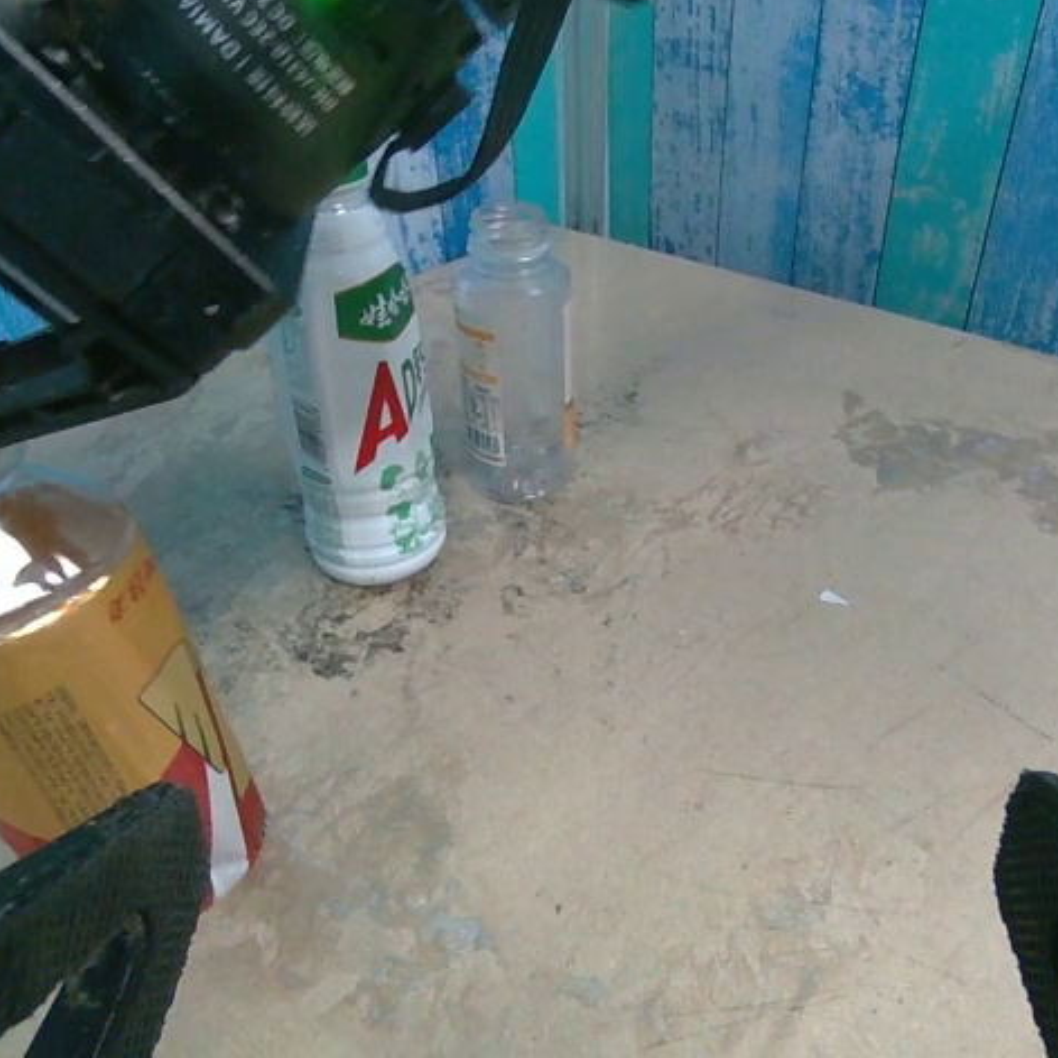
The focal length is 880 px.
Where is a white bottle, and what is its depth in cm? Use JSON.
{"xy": [348, 357], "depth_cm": 34.9}
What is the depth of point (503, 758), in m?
0.337
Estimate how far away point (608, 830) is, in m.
0.312
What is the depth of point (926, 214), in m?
0.699
